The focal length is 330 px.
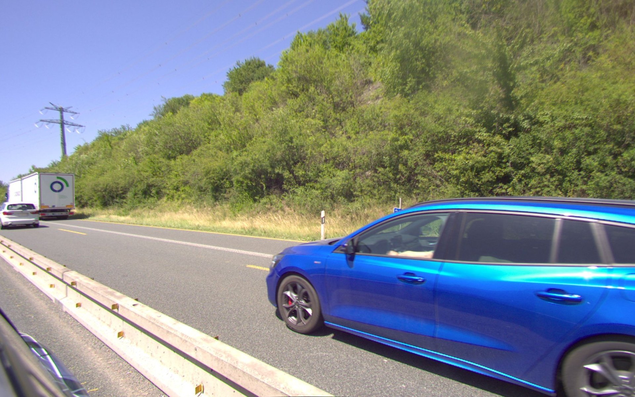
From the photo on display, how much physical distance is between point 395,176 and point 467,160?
2905 mm

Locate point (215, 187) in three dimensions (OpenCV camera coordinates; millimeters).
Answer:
(-6361, -604, 21515)

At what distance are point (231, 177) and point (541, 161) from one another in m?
16.3

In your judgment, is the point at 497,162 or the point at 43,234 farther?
the point at 43,234

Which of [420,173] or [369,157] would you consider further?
[369,157]

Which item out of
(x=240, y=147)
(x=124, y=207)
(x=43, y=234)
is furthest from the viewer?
(x=124, y=207)

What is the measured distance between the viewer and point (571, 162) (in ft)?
32.3

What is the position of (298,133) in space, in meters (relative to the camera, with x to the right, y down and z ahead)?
(-0.74, -3.29, 17.52)

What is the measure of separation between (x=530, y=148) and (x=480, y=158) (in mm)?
1435

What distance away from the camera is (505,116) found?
10932 mm

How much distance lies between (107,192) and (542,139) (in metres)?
37.5

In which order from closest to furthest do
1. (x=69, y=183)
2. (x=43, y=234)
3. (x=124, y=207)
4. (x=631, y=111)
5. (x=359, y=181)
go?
(x=631, y=111)
(x=359, y=181)
(x=43, y=234)
(x=69, y=183)
(x=124, y=207)

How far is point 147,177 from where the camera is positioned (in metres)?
28.4

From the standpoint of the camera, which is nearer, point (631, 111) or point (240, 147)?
point (631, 111)

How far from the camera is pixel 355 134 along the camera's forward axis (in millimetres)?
15914

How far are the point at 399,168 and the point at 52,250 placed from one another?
12.7 meters

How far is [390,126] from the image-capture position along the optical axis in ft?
47.9

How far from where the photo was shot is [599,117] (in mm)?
9347

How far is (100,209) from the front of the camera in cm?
3650

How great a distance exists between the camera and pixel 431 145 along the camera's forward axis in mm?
12933

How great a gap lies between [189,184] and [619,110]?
24688mm

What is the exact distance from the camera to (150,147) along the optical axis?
3227 centimetres

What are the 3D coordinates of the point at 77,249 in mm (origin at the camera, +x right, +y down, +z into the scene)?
(-7669, 1653, 10763)
